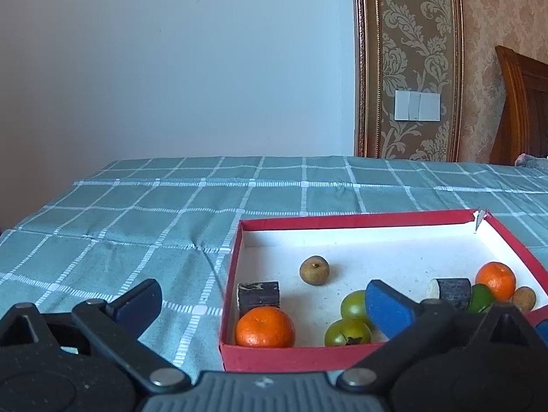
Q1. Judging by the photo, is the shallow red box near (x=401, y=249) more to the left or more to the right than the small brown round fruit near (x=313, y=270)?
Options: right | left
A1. right

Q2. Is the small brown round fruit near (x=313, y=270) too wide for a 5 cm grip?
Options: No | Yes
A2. No

